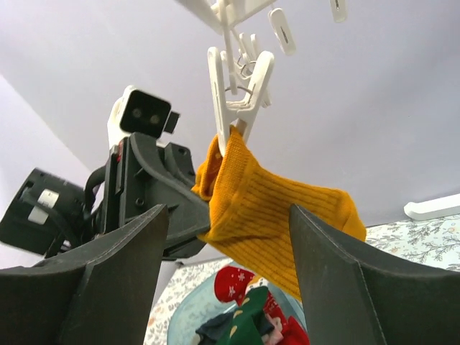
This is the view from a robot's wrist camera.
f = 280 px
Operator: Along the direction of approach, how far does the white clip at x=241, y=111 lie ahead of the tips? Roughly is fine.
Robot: 0.03 m
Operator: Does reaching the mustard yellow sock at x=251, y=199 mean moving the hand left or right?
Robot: right
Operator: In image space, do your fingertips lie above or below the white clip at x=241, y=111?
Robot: below
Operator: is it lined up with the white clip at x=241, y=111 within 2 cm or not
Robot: no
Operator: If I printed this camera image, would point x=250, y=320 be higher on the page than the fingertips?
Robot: no
